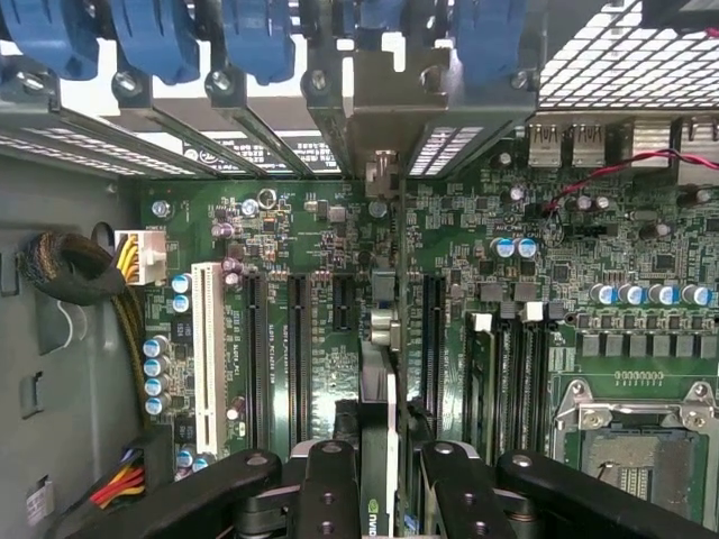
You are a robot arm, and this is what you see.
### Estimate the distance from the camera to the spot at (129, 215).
The depth is 0.203 m.

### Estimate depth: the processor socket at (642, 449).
Depth: 0.202 m.

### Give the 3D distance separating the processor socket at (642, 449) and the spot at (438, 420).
Around 0.095 m, point to point.

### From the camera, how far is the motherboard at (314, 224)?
Roughly 0.201 m.

